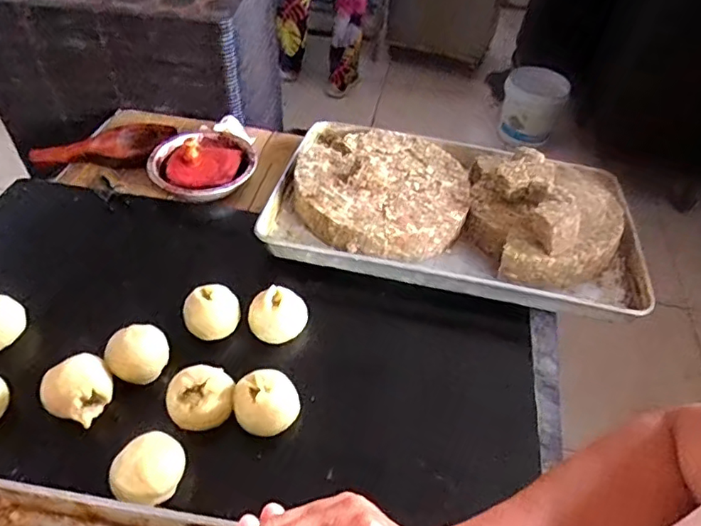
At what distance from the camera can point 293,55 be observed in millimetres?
2636

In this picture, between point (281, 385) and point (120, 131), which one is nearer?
point (281, 385)

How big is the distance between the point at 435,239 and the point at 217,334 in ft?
1.223

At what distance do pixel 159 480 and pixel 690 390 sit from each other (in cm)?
176.5

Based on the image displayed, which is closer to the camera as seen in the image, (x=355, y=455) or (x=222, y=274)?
(x=355, y=455)

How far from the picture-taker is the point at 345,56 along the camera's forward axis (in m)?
2.496

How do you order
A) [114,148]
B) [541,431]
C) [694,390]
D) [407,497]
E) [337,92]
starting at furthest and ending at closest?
[337,92]
[694,390]
[114,148]
[541,431]
[407,497]

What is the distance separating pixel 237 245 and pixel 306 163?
184 mm

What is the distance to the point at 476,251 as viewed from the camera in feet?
3.034

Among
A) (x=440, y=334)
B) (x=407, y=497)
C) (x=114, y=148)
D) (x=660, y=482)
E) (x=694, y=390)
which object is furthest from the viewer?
(x=694, y=390)

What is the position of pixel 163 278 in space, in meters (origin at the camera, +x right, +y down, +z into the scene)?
(-0.301, 0.025, 0.888)

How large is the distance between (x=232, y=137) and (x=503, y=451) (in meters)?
0.727

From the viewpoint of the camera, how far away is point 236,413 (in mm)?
668

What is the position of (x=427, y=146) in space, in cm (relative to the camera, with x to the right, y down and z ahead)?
(14.8, -22.5, 106.0)

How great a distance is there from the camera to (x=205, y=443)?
65.5cm

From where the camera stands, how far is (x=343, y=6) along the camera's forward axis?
2390 mm

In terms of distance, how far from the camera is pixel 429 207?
3.019 ft

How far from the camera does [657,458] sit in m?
0.351

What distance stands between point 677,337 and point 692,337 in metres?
0.046

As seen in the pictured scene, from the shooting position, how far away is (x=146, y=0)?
1204 mm

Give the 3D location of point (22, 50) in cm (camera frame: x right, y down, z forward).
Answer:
(-68.4, -44.3, 115.0)

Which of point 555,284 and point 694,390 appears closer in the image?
point 555,284

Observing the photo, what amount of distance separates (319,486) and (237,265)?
1.272 feet
